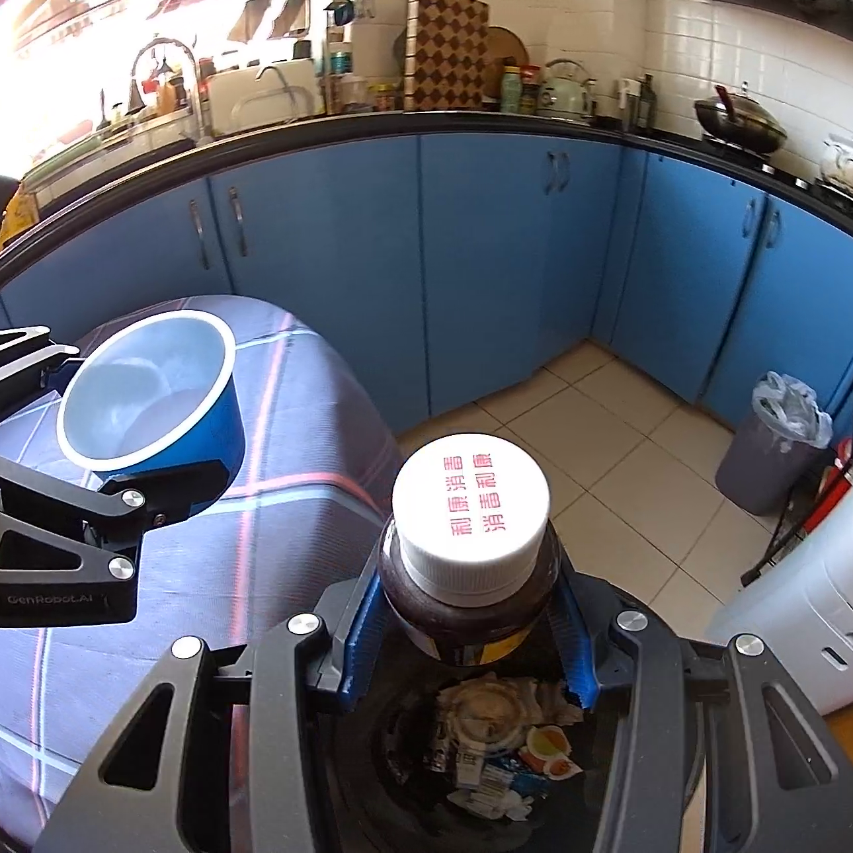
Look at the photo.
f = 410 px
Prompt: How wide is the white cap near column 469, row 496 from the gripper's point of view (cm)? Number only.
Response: 2.7

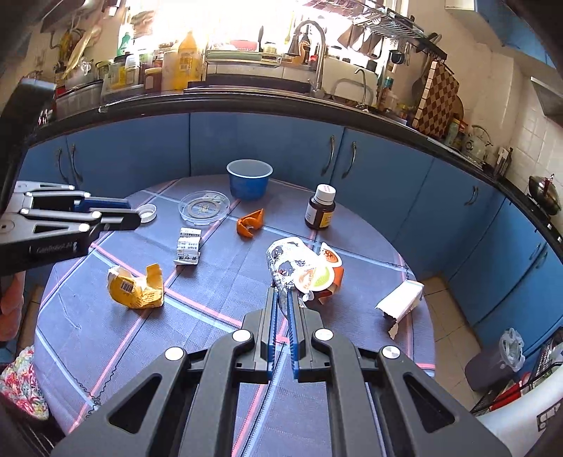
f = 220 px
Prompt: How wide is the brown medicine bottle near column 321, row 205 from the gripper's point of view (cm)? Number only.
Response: 4.2

